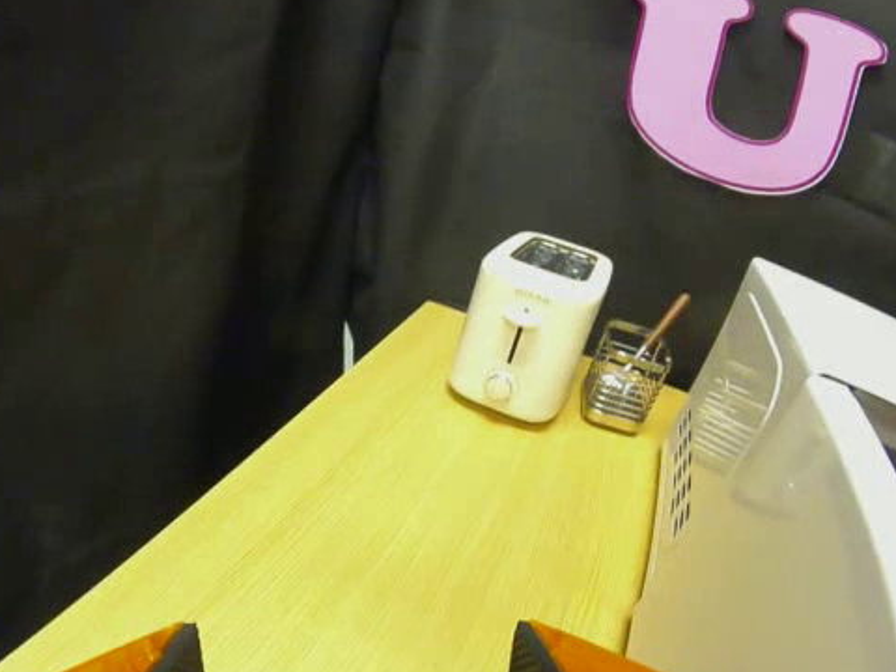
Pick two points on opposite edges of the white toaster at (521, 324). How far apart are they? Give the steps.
Real size ~ 12.4 cm
Opposite edges: (468, 305), (584, 347)
Apparent size = sqrt((584 - 468)**2 + (347 - 305)**2) = 123 px
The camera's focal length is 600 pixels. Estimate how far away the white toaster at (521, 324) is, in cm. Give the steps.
Depth = focal length * real size / apparent size = 600 * 12.4 / 123 = 60.5 cm
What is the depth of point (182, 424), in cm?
59.4
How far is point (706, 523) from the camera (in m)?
0.345
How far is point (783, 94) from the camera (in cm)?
54.0
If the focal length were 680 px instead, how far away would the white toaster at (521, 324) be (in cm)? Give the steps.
Depth = focal length * real size / apparent size = 680 * 12.4 / 123 = 68.6 cm
